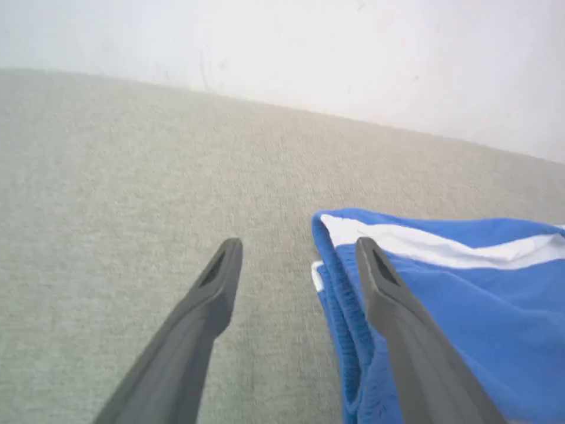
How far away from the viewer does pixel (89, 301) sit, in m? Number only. 0.167
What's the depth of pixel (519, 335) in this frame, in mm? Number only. 171
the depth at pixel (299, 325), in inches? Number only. 6.9
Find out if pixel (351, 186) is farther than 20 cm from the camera yes
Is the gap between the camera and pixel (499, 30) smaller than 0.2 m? no
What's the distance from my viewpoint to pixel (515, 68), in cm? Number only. 51.7
